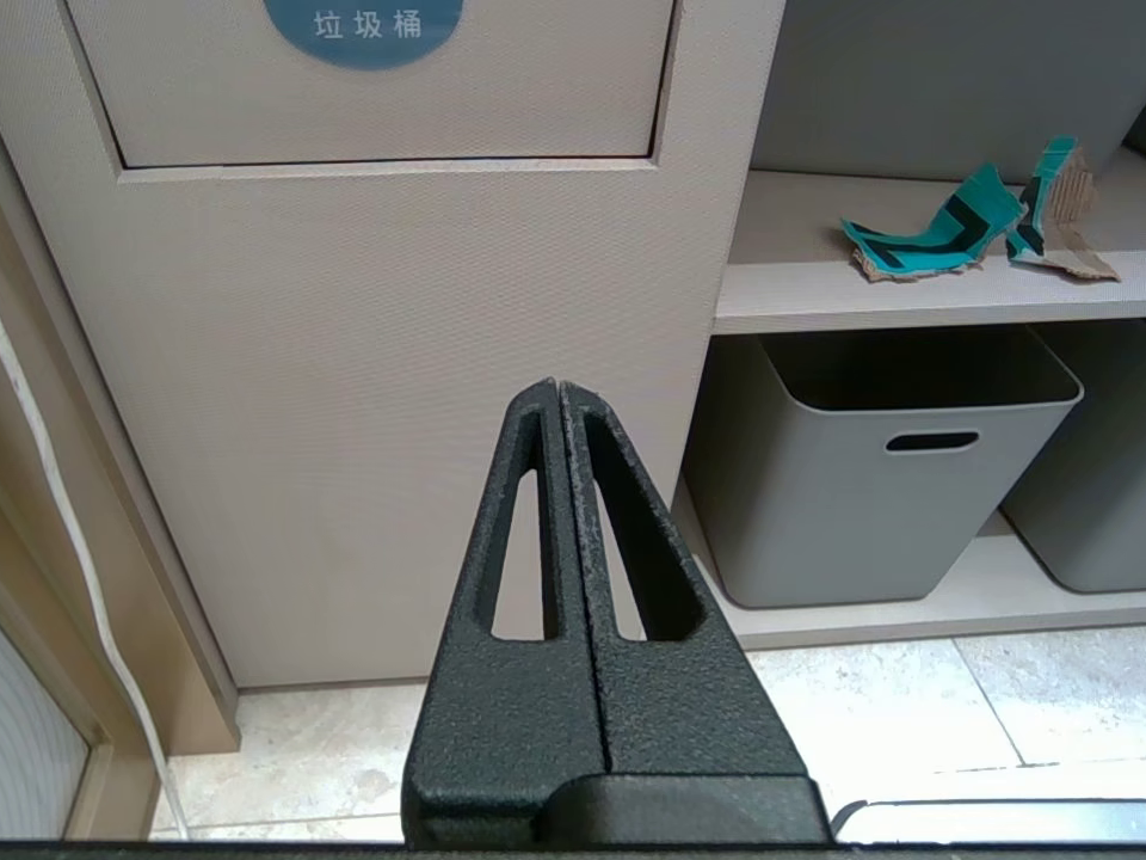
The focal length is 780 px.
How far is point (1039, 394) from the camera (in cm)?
68.7
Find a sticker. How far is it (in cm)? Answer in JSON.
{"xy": [361, 34], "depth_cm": 39.1}
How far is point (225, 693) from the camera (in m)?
0.762
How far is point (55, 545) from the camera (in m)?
0.550
